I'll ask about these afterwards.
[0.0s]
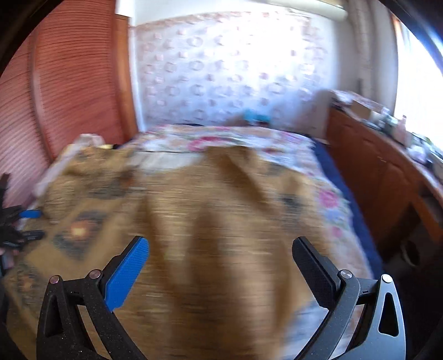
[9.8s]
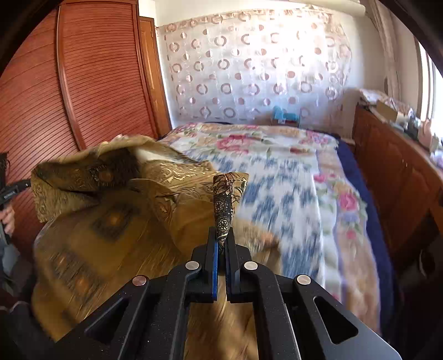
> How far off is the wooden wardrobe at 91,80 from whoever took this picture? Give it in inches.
24.9 inches
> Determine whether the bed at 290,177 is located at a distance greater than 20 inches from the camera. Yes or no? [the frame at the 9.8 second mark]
no
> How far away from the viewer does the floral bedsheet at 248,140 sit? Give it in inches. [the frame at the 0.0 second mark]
43.1 inches
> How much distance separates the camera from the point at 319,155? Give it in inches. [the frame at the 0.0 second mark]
38.4 inches
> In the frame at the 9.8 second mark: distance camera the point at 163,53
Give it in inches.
59.9 inches
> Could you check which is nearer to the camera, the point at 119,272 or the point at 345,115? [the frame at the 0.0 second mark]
the point at 119,272
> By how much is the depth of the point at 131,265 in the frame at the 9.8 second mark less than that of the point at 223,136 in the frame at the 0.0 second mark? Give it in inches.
38.7 inches
